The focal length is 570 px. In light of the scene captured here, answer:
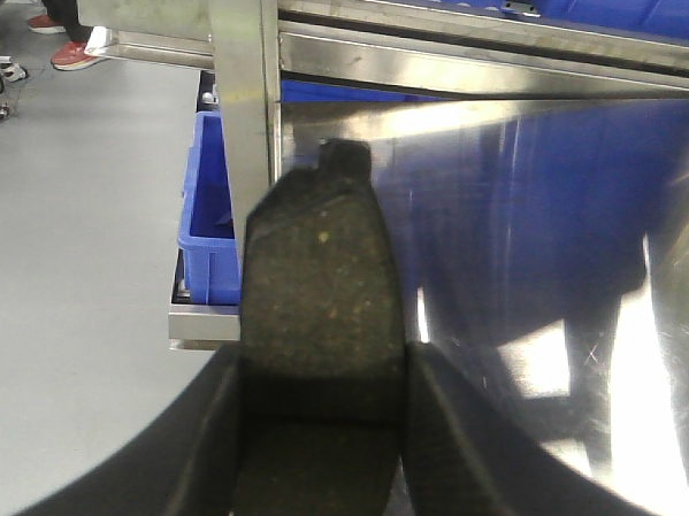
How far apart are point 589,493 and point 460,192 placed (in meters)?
0.44

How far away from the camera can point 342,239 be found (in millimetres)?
107

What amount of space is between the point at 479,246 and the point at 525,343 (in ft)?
0.31

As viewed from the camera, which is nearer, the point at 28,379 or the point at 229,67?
the point at 229,67

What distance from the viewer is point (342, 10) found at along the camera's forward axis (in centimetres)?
57.2

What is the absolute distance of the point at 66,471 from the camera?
1.08 metres

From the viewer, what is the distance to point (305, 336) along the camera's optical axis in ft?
0.35

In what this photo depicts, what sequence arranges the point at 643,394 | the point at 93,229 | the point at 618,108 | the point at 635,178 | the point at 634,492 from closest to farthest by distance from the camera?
1. the point at 634,492
2. the point at 643,394
3. the point at 635,178
4. the point at 618,108
5. the point at 93,229

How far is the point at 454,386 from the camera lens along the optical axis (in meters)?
0.10

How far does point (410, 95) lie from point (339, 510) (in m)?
0.56

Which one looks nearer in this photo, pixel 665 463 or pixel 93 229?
pixel 665 463

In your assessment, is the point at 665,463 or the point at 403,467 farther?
the point at 665,463

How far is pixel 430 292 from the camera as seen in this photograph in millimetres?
419

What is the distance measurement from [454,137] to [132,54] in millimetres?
345

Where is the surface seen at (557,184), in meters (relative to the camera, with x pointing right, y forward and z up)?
(0.190, 0.513, 0.066)

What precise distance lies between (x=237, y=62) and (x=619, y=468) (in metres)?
0.45

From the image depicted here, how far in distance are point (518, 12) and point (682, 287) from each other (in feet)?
1.20

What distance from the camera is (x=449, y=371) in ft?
0.34

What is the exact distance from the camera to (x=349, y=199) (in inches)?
4.18

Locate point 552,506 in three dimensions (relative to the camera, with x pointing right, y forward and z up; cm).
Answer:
(2.3, 6.6, -2.8)

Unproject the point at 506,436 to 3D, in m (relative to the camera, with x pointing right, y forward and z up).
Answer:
(0.023, 0.084, -0.026)

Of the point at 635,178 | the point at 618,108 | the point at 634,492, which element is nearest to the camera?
the point at 634,492

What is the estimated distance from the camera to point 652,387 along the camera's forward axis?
0.36m
